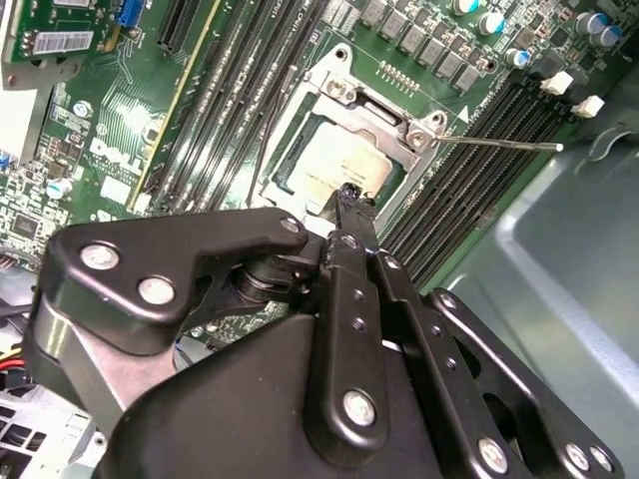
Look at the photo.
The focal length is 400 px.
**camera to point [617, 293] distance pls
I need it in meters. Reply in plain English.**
Point [617, 293] lies at roughly 0.147 m from the camera.

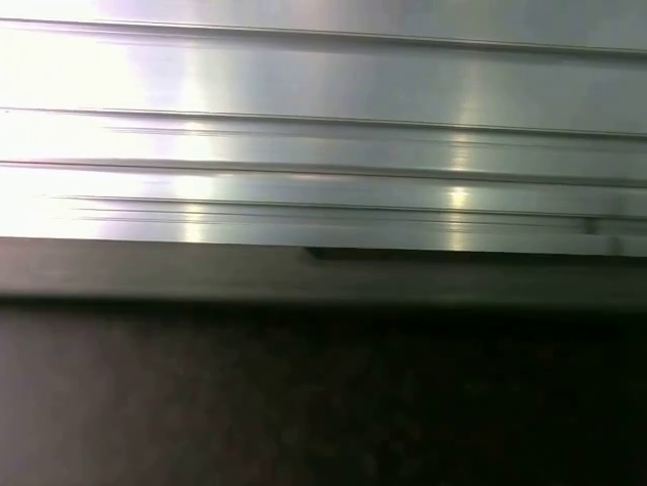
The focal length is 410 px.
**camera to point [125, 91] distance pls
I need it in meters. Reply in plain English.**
Point [125, 91] lies at roughly 0.187 m from the camera.

